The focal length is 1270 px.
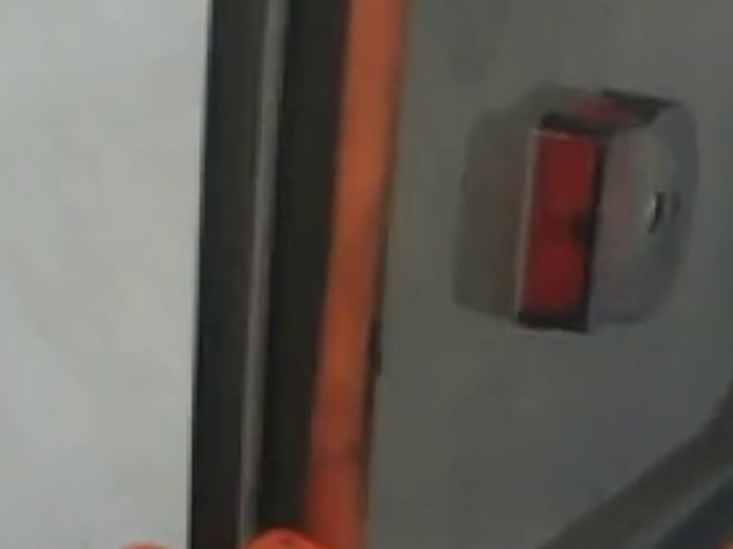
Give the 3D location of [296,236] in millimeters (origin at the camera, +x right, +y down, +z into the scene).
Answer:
(-6, -3, 105)

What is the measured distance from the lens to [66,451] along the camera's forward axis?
0.779 ft

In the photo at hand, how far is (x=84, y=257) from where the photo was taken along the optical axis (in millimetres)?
241

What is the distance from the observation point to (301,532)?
10.8cm

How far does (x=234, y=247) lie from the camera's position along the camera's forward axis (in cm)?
10.4

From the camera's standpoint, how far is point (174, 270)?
9.75 inches

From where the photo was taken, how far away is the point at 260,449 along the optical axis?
107 millimetres

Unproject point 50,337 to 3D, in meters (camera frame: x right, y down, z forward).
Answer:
(-0.060, 0.012, 0.238)

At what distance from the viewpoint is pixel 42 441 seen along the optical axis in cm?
23.6

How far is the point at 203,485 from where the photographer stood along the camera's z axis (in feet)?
0.348

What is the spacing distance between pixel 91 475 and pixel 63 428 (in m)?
0.011

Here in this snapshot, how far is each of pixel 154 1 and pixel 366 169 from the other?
0.156 metres

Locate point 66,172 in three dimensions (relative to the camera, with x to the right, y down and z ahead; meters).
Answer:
(-0.057, -0.020, 0.240)

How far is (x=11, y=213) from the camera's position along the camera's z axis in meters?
0.236
